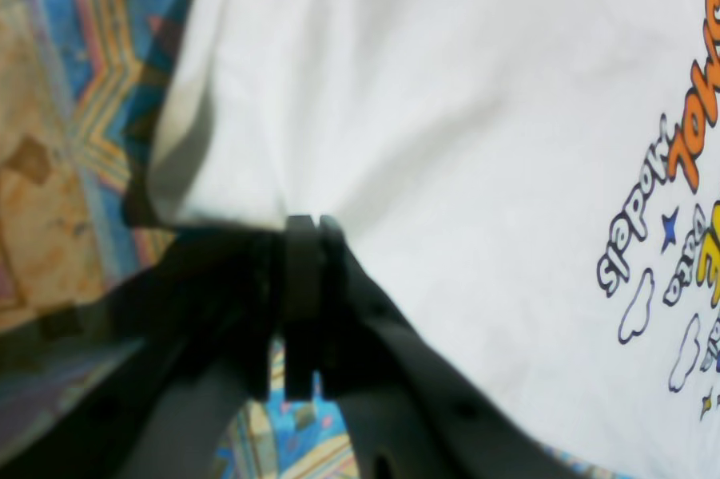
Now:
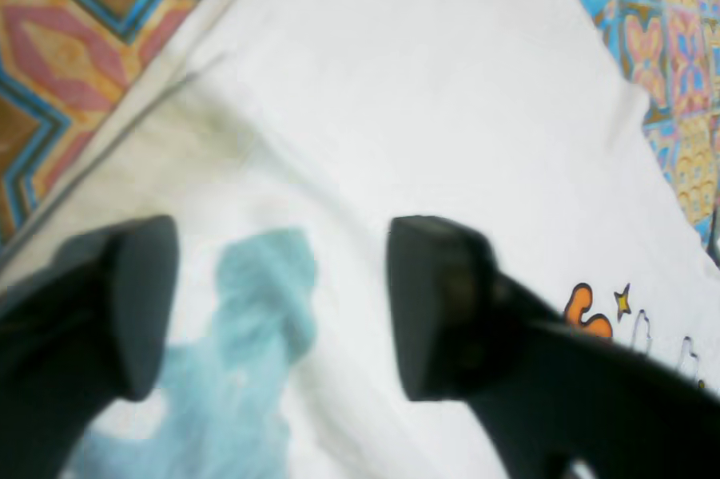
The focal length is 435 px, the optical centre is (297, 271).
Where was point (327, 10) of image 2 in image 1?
out of view
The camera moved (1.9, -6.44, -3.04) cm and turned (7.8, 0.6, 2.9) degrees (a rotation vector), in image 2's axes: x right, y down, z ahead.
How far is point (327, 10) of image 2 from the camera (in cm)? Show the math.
Match in image 1: out of view, so can't triangulate
Estimated depth ~ 16.5 cm
